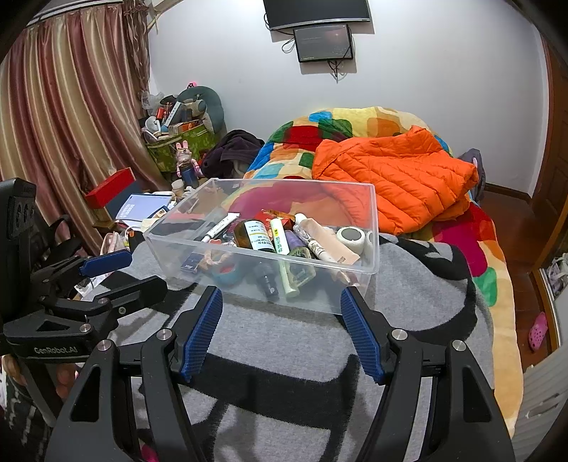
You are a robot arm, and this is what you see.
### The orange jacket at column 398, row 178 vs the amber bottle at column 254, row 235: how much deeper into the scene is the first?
The gap is 8.2 inches.

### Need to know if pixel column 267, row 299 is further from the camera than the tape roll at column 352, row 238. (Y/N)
N

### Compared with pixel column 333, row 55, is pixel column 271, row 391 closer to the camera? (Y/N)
Y

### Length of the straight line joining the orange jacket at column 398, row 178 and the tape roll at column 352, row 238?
approx 11.7 inches

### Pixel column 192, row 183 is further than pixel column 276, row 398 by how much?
My estimate is 39.2 inches.

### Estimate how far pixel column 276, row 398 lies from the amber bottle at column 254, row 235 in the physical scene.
That's roughly 6.7 inches.

